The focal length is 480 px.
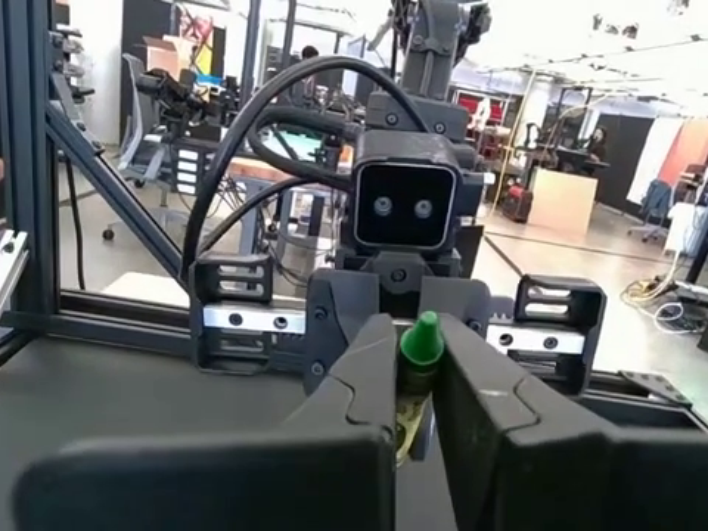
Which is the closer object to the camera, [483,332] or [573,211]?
[483,332]

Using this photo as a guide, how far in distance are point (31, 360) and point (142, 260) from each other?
2204 mm

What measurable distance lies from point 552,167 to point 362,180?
4925 millimetres

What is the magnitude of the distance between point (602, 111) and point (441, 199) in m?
5.07

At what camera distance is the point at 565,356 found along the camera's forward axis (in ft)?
0.71

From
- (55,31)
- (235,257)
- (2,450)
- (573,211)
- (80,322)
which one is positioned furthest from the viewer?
(573,211)

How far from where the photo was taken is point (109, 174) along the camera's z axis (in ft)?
1.52

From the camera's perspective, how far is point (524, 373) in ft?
0.26

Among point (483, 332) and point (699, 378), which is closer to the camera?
point (483, 332)

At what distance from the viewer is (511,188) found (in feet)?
15.56

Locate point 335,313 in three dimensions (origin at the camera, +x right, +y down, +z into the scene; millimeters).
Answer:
(-7, 19, 197)

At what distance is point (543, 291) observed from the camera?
0.22 meters

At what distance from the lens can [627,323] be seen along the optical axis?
3.09 meters

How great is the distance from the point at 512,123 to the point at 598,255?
57.94 inches

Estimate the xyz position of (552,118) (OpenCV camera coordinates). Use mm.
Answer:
(1907, -1410, 4551)

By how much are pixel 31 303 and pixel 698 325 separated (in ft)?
12.25

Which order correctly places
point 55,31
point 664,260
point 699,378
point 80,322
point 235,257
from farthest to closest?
point 664,260, point 699,378, point 80,322, point 55,31, point 235,257

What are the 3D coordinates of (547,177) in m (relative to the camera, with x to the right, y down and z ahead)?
(1.871, -0.847, 4.577)

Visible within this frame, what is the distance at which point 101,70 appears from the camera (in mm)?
3596

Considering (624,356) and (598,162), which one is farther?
(598,162)

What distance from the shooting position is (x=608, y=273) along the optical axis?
151.96 inches

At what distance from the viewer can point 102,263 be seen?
241.4 centimetres

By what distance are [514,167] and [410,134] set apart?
189.73 inches
